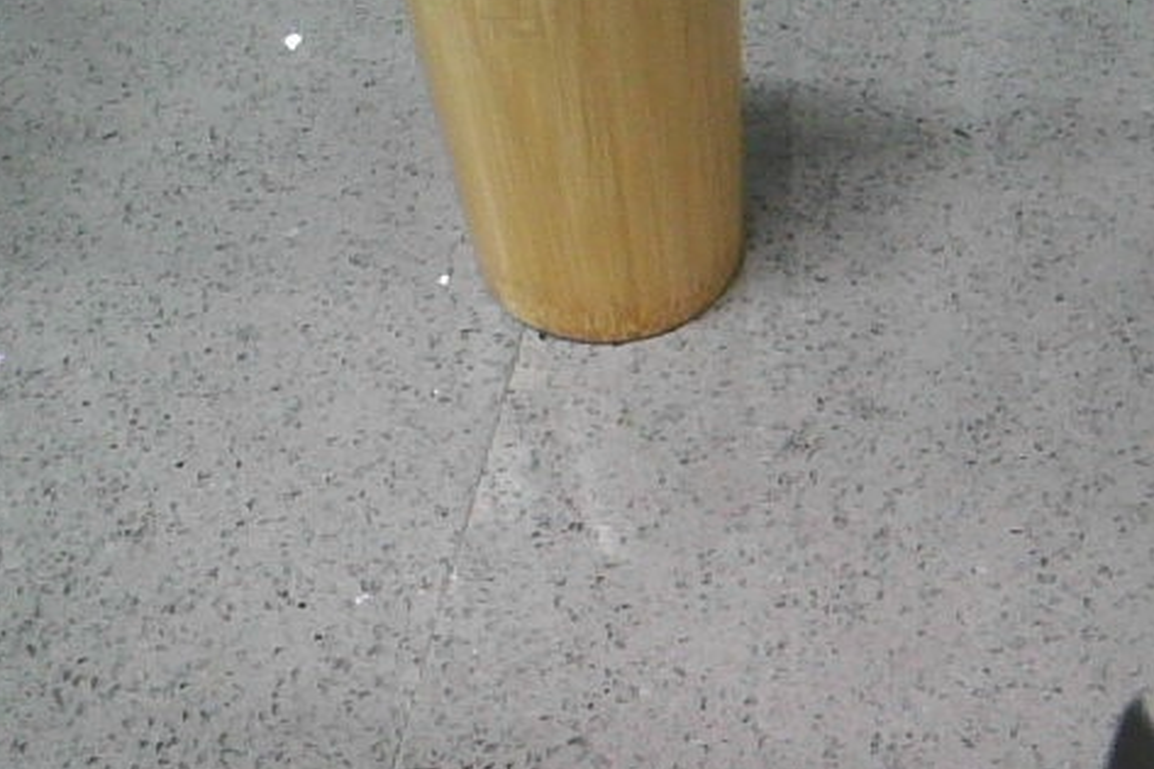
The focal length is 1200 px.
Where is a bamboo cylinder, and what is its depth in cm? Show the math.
Pixel: (594, 137)
Endpoints: (452, 153), (743, 149)
Apparent size = √((743 - 452)² + (153 - 149)²) = 291 px
True size ≈ 7.4 cm
Distance = focal length × true size / apparent size = 1200 × 7.4 / 291 = 30.5 cm
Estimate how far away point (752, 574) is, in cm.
30.7
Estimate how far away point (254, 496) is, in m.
0.322
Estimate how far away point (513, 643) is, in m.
0.298
